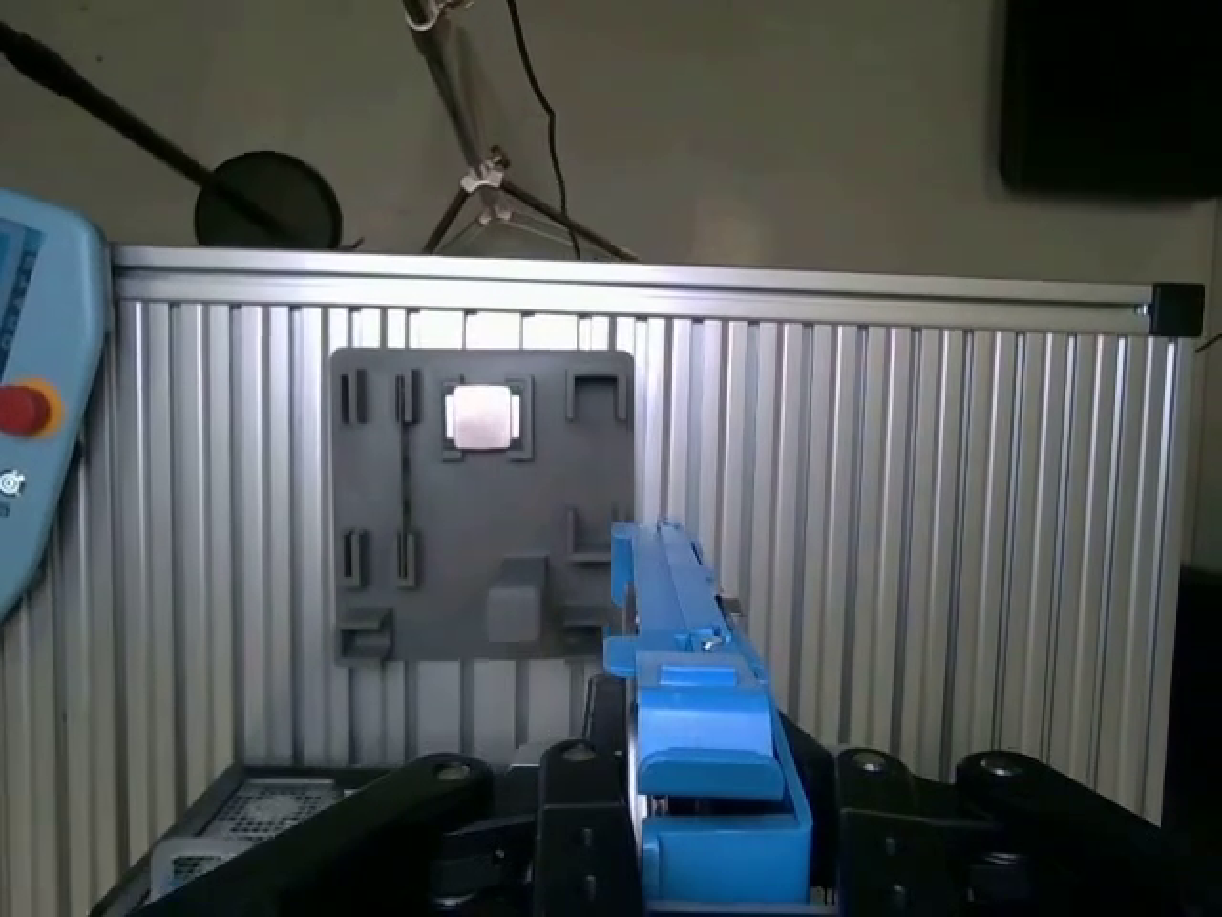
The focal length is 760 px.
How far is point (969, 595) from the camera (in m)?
0.558
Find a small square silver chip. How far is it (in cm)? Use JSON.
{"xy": [482, 413], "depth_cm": 50.4}
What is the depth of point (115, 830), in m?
0.508
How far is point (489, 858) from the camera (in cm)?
10.8
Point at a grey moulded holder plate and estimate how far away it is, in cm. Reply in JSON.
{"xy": [480, 554], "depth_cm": 51.8}
